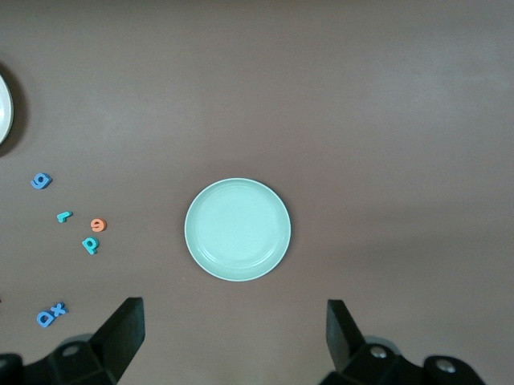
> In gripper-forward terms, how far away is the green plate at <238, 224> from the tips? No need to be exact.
17 in.
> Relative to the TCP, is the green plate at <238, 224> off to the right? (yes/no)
No
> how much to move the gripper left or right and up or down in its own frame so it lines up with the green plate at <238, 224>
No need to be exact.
Left: 1 in, down: 2 in.
